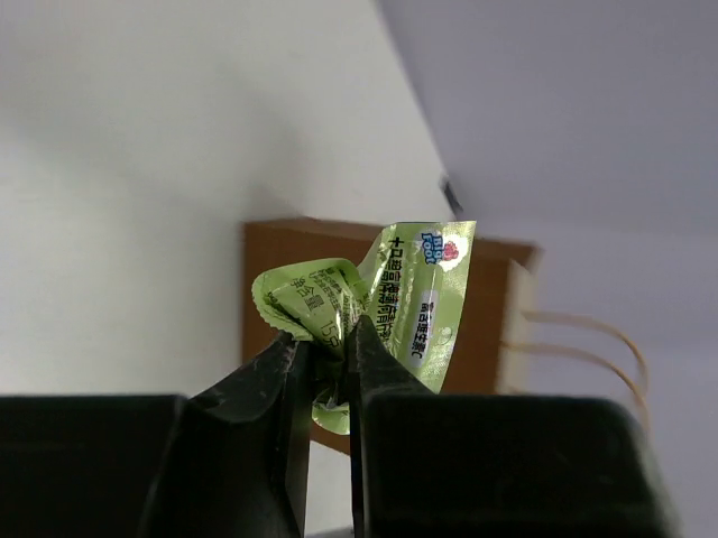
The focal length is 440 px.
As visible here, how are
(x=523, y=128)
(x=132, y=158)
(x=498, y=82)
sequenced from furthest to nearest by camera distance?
1. (x=523, y=128)
2. (x=498, y=82)
3. (x=132, y=158)

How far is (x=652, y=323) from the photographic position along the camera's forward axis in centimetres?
80.5

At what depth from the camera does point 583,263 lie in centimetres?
89.4

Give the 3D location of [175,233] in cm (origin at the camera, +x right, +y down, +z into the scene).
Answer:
(-15.3, -3.5, 38.3)

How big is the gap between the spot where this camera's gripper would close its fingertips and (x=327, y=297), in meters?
0.024

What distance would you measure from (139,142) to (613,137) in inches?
26.32

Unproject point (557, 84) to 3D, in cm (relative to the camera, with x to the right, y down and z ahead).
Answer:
(29.2, -26.7, 61.6)

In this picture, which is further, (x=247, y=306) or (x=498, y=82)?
(x=498, y=82)

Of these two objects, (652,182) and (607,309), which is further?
(607,309)

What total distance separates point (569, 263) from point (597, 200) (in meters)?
0.142

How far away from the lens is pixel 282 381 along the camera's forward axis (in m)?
0.087

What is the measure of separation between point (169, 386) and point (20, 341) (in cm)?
13.9

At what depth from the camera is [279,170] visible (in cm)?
48.5

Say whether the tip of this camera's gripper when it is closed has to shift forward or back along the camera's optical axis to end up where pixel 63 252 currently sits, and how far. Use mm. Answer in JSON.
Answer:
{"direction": "forward", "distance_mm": 157}

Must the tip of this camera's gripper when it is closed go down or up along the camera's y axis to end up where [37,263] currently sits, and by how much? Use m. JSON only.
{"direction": "up", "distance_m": 0.023}

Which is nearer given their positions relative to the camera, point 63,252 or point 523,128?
point 63,252

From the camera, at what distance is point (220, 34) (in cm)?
38.7

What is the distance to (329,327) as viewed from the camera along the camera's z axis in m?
0.122

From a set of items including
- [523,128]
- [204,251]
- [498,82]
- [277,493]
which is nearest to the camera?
[277,493]

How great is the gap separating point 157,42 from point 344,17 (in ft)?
0.915

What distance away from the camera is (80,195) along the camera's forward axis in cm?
31.0

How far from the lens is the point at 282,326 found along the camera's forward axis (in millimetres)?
120

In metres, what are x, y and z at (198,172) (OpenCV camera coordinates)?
(-0.136, -0.091, 0.393)

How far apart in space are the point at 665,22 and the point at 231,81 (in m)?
0.484

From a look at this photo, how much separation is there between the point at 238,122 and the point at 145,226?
0.139 m

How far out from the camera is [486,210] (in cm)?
100.5

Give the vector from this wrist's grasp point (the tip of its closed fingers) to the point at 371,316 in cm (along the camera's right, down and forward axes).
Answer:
(1.3, -0.1, 0.8)
